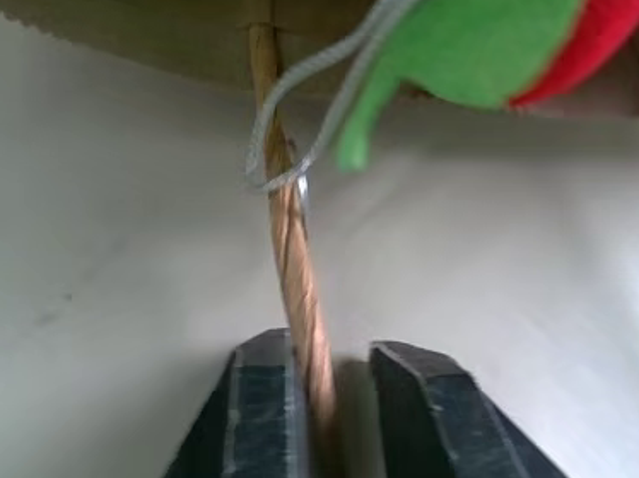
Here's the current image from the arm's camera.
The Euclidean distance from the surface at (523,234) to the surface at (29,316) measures 3.4 inches.
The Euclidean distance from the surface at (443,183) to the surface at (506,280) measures 0.8 inches.
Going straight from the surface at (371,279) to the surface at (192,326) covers 1.2 inches.
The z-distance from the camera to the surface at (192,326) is 4.3 inches.
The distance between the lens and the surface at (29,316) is 4.2 inches.
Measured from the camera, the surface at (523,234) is 4.8 inches away.
